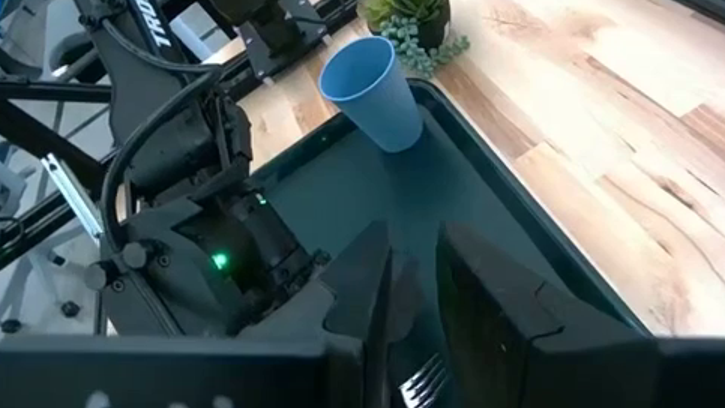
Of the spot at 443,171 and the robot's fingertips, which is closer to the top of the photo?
The spot at 443,171 is closer to the top edge than the robot's fingertips.
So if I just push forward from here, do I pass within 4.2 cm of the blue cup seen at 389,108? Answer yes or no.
no
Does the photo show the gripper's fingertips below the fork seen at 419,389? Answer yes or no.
No.
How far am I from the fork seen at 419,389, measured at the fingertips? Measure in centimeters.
Around 30.9 cm to the fork seen at 419,389.
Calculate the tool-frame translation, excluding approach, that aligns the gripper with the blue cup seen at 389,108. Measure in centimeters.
Go 1.2 cm to the right and 7.0 cm down.
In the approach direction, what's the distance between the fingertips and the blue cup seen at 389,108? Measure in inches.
14.4 in from the fingertips.
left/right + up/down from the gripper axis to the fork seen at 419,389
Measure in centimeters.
The alignment correction needed for the fork seen at 419,389 in the end effector's frame is 3.1 cm to the right and 24.3 cm down.
